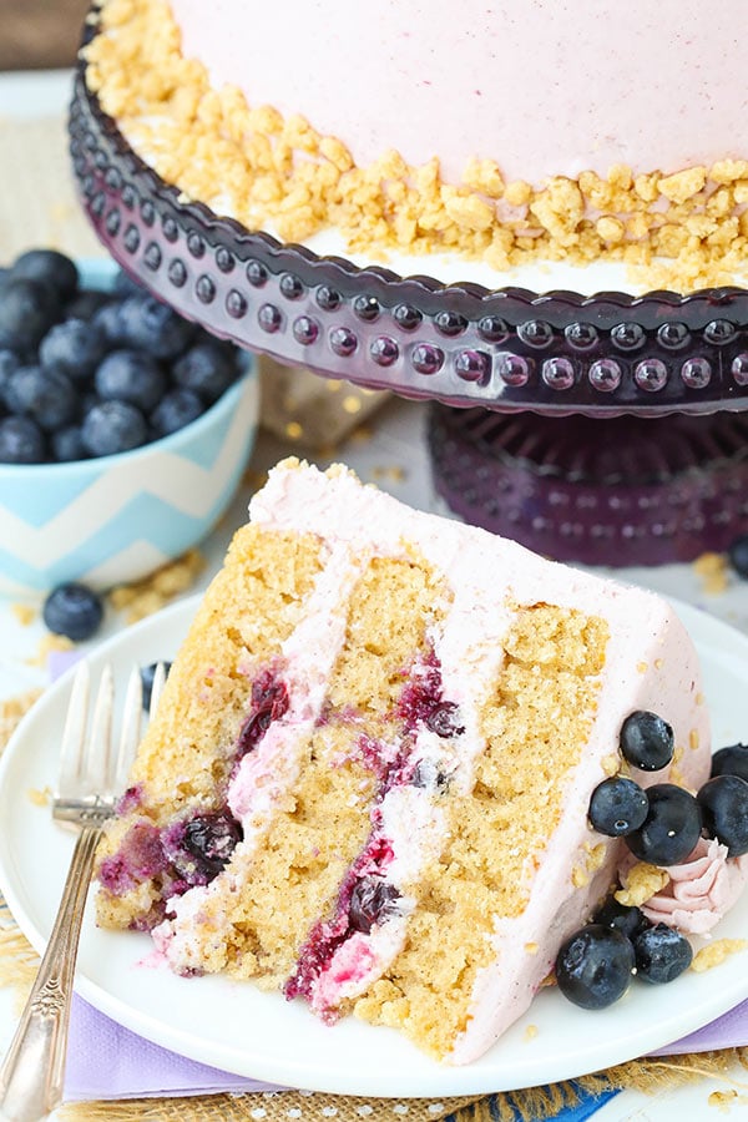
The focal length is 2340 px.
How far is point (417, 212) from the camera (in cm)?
51.5
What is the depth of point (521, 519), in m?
0.642
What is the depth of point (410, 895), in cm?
47.9
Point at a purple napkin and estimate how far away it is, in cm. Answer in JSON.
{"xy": [135, 1065], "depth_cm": 48.0}
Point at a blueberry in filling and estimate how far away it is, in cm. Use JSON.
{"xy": [262, 711], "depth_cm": 50.0}
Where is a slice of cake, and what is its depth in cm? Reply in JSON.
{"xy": [392, 764], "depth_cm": 49.3}
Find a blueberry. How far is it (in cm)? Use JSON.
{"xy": [595, 966], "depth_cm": 46.6}
